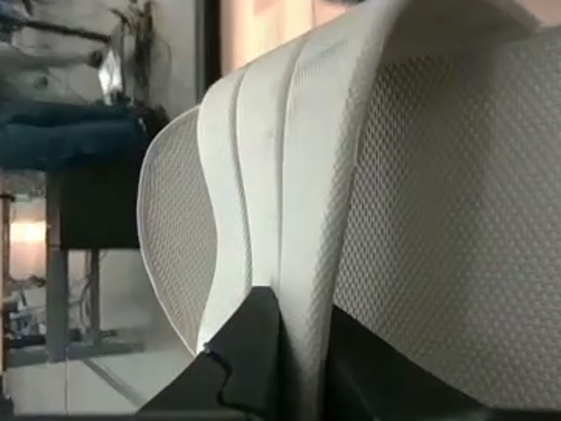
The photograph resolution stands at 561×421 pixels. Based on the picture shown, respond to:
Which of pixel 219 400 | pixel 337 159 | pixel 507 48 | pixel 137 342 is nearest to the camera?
pixel 219 400

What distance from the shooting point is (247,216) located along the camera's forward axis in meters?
0.11

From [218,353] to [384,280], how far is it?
0.07m

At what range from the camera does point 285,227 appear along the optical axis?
97mm

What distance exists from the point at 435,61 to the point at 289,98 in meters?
0.04

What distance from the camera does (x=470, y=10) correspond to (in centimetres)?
11.2

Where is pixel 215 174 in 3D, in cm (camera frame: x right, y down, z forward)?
(-1.7, -0.9, 13.2)

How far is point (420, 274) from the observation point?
12.8 centimetres

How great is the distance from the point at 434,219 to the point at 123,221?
2886mm

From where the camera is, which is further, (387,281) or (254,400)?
(387,281)

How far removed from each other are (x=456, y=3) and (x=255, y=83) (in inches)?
1.78

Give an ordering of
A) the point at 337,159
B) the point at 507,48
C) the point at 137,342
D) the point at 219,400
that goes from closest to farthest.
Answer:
the point at 219,400, the point at 337,159, the point at 507,48, the point at 137,342

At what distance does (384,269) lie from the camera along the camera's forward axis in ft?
0.43

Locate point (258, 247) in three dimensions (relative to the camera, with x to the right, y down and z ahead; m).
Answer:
(-0.005, 0.008, 0.108)

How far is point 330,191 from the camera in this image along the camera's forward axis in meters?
0.08

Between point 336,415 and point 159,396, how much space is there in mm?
26

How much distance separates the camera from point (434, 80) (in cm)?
12.7

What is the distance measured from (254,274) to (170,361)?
2654 mm

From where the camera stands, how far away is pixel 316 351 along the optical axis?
0.259 ft

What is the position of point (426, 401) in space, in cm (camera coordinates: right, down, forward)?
(1.7, 2.3, 6.2)

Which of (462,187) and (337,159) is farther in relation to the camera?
(462,187)

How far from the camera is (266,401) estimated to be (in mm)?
61

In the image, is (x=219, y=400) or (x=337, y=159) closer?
(x=219, y=400)
